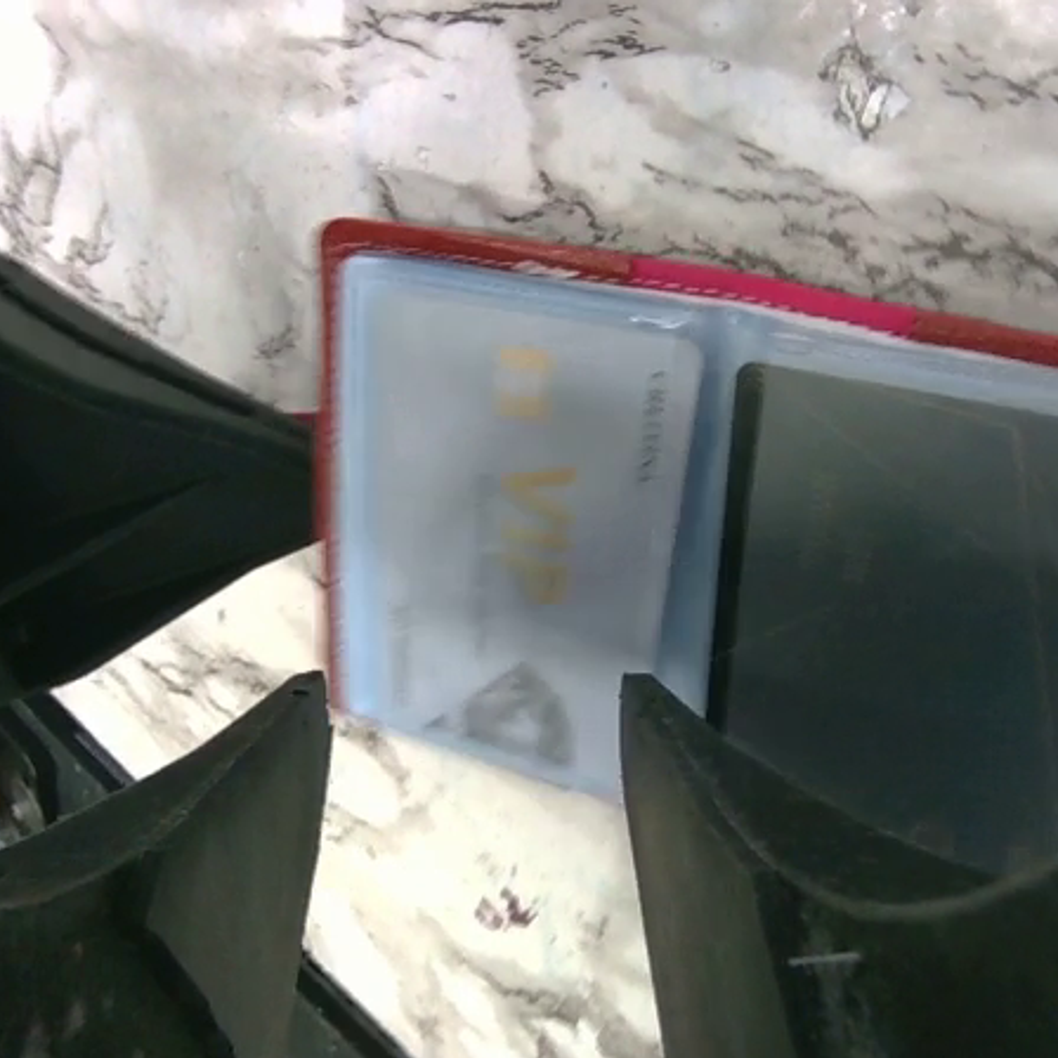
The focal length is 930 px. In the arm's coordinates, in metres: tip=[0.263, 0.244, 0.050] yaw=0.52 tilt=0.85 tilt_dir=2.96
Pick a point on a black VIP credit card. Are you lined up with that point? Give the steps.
Black VIP credit card: pixel (938, 556)
Where the gripper would land if it went straight down: (556, 649)
Gap right in the image ≈ 0.061 m
Gap up in the image ≈ 0.032 m
Image right, in the arm's axes = (cos(yaw), sin(yaw)) = (cos(0.52), sin(0.52)) = (0.868, 0.497)
Image up, in the arm's axes = (-sin(yaw), cos(yaw)) = (-0.497, 0.868)
Move = gap right × image right + gap up × image up = 0.061 × (0.868, 0.497) + 0.032 × (-0.497, 0.868) = (0.037, 0.058) m
Target = tip + move = (0.263, 0.244) + (0.037, 0.058) = (0.300, 0.302) m
Distance to move = √(0.037² + 0.058²) = 0.069 m
Lined up (within 0.02 m)? 0.069 ≥ 0.02, so no
